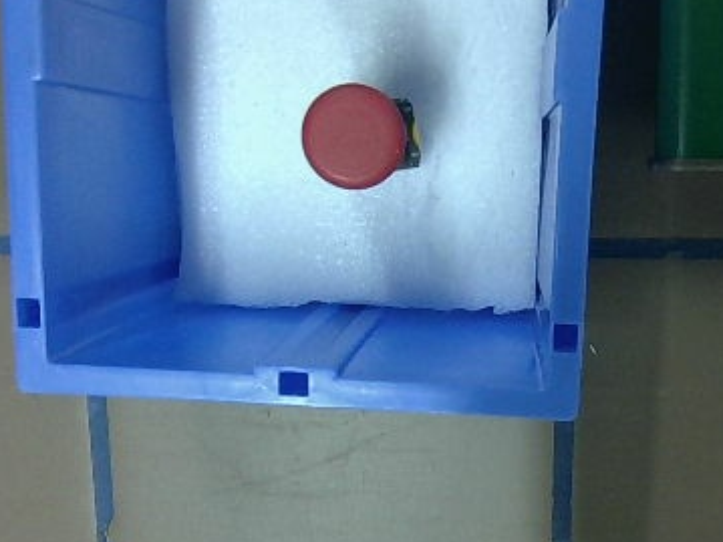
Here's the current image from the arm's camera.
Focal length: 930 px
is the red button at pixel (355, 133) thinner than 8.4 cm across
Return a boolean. True
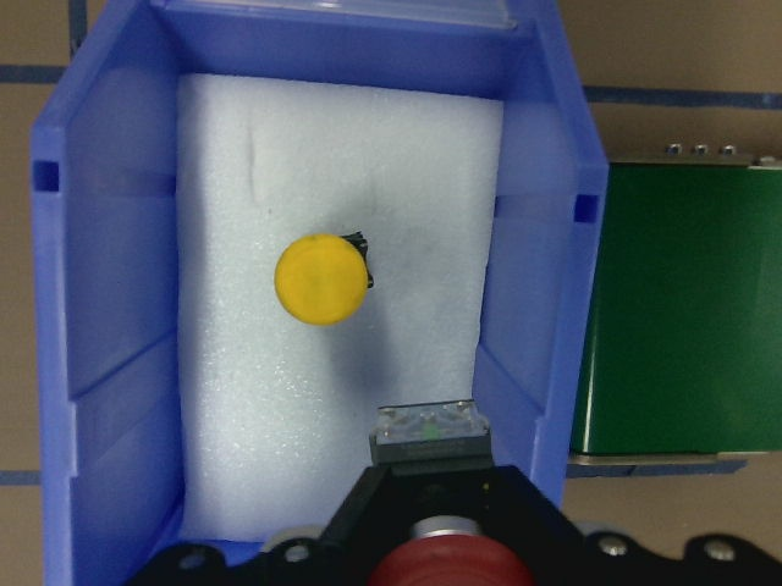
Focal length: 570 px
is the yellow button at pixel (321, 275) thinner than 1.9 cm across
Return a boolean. False
